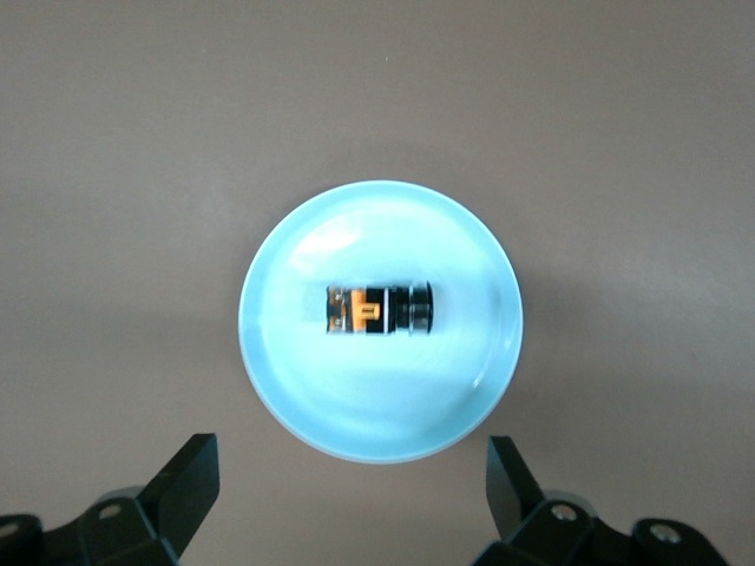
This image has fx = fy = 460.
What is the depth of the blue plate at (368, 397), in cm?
30.4
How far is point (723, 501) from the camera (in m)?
0.32
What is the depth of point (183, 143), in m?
0.31
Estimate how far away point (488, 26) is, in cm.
30.2
